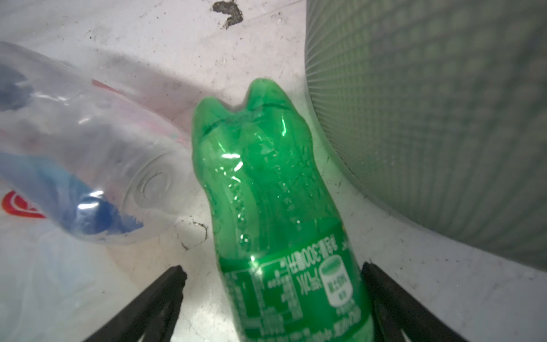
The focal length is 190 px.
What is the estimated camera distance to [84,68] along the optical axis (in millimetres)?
171

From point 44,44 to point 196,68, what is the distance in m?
0.16

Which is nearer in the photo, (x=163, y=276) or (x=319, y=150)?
(x=163, y=276)

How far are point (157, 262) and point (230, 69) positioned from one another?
0.470ft

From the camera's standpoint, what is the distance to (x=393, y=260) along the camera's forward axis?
115 mm

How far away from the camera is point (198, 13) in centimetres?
16.8

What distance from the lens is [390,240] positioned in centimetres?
11.7

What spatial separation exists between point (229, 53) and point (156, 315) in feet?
0.53

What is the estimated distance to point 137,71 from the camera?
16.4cm

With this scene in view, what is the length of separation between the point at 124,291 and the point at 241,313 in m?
0.11

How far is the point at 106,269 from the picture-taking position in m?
0.13

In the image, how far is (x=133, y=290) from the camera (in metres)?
0.13

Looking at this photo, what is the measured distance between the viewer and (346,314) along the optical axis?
0.209 feet

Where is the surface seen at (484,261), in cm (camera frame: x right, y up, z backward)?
(12.3, -5.1, -11.0)

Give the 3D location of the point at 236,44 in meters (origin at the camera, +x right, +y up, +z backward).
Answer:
(-0.028, 0.093, -0.157)

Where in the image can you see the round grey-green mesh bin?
[429, 118]

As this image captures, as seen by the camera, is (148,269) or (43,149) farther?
(148,269)

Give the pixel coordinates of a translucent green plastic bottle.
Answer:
(266, 183)

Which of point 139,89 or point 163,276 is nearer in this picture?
point 163,276
